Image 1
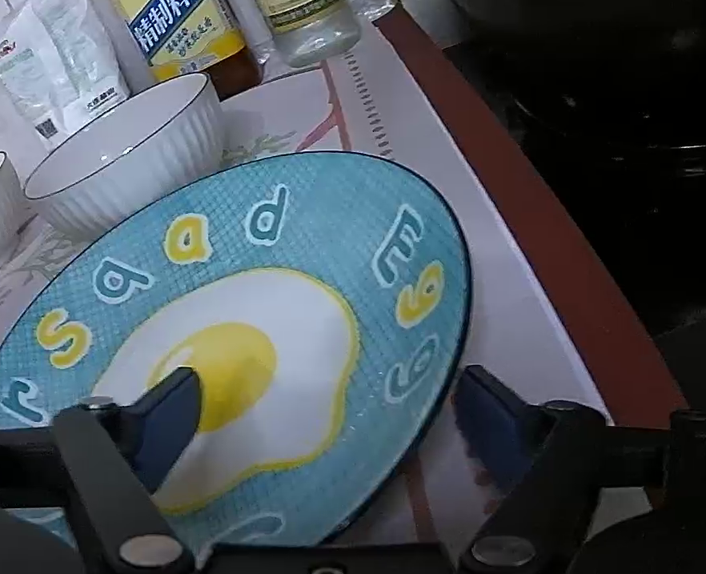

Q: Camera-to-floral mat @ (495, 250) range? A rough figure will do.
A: 22 centimetres.
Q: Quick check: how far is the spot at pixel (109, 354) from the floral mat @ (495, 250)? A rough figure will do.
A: 17 centimetres.
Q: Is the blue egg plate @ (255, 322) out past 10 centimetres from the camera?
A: Yes.
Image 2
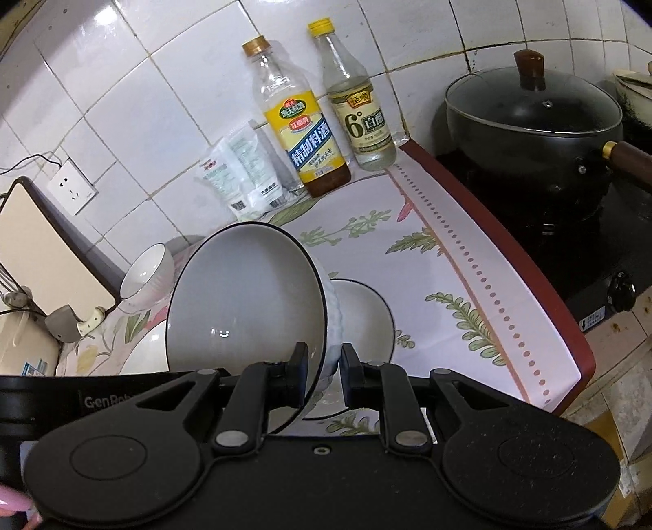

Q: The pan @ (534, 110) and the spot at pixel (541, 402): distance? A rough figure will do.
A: 29 centimetres.
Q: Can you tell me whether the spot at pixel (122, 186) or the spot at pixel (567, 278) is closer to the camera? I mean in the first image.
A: The spot at pixel (567, 278).
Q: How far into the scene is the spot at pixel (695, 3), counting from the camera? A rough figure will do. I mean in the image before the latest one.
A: 19 centimetres.
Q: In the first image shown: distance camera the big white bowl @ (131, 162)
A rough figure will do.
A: 25 centimetres.
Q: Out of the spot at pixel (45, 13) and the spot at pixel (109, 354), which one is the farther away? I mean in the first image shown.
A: The spot at pixel (45, 13).
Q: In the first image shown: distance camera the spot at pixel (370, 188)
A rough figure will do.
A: 23 centimetres.
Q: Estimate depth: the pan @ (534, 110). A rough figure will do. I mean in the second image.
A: 22 centimetres.
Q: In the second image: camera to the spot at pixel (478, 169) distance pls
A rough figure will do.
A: 32 centimetres.
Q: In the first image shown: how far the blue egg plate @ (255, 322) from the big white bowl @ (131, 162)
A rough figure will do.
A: 10 centimetres.
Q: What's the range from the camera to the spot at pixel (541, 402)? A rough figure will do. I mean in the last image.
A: 18 centimetres.
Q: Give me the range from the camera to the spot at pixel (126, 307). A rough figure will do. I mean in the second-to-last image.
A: 26 centimetres.
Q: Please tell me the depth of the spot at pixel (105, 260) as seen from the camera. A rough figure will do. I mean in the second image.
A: 54 centimetres.
